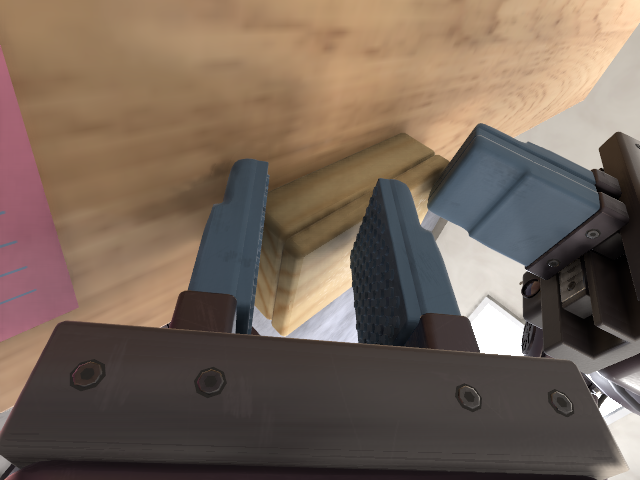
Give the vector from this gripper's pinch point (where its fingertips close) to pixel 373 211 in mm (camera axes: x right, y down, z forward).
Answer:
(19, 0, -10)

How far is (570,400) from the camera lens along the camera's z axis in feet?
0.227

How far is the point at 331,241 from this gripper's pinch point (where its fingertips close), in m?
0.012

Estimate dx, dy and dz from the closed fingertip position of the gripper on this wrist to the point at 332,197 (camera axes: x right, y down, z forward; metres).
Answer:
(0.007, -0.007, 0.015)

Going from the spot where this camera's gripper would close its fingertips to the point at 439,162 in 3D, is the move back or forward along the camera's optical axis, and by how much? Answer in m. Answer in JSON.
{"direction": "forward", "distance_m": 0.047}

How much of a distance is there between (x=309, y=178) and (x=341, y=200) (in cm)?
1.6

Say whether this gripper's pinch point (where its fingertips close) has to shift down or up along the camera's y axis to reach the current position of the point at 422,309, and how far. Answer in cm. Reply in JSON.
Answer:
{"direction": "down", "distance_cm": 2.4}

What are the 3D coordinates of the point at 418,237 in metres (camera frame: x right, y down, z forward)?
(0.026, -0.001, 0.103)

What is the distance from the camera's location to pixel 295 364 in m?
0.064

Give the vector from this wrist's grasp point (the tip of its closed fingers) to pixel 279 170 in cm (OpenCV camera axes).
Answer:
(-1.3, -1.7, 0.9)

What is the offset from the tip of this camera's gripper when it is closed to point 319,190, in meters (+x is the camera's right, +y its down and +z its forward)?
(0.002, -0.010, 0.017)

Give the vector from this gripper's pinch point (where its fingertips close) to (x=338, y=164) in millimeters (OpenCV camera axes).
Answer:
(10, -23, 31)

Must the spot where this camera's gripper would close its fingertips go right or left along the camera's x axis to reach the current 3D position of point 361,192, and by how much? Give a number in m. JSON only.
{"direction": "right", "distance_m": 0.018}

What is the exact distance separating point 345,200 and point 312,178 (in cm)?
1.6

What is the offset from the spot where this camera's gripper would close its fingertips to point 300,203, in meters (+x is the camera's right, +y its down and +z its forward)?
(-0.005, -0.004, 0.009)

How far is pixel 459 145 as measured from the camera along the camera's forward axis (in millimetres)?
275

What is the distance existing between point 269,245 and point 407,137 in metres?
0.096

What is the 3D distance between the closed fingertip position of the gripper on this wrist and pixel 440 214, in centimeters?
6.6

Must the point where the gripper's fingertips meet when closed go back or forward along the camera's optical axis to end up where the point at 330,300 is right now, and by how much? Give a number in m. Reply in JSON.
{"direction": "forward", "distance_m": 0.047}

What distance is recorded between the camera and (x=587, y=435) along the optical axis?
0.065m
